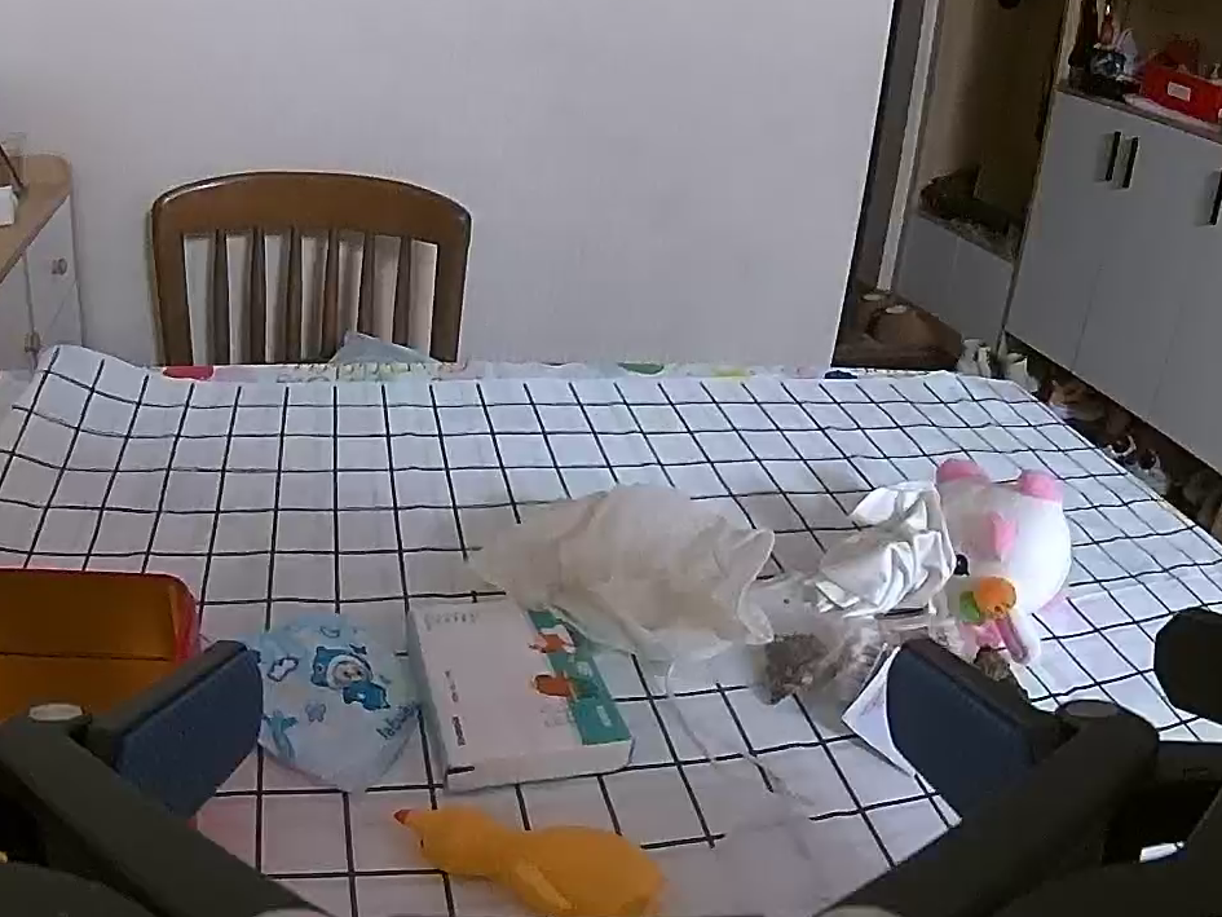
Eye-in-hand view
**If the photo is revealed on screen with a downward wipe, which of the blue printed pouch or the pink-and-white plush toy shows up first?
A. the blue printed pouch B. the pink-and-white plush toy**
B

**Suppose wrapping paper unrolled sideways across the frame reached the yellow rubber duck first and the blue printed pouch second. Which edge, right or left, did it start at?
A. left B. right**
B

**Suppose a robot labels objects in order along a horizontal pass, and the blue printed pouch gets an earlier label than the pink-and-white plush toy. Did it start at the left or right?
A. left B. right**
A

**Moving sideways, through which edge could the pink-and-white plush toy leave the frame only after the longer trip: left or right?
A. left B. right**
A

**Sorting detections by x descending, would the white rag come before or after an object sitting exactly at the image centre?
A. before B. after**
A

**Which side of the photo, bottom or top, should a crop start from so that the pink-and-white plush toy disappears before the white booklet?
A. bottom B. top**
B

